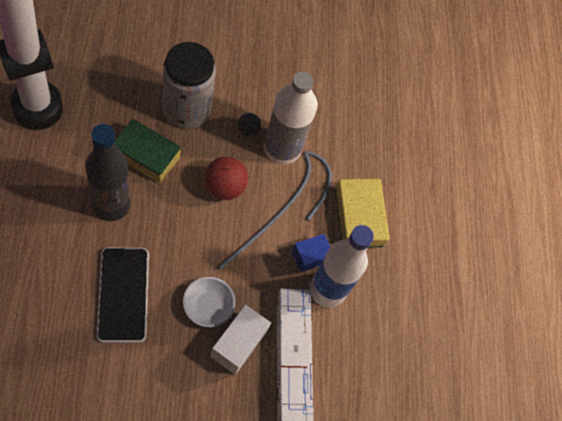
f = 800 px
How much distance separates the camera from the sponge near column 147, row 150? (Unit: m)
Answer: ~1.28 m.
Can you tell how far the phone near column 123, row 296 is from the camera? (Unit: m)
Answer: ~1.21 m.
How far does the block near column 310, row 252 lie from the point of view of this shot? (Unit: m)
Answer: ~1.25 m.
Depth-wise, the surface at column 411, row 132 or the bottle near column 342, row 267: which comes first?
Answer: The bottle near column 342, row 267.
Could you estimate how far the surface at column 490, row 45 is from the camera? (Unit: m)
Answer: ~1.51 m.
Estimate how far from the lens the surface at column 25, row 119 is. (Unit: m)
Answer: ~1.28 m.
